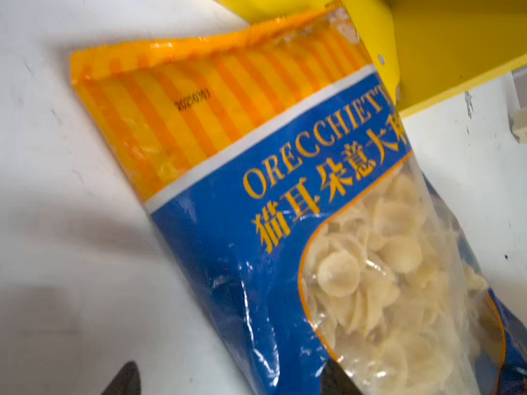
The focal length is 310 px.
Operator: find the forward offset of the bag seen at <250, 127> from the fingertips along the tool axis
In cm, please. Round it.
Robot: 7 centimetres
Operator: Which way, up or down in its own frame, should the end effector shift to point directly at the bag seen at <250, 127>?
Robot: up
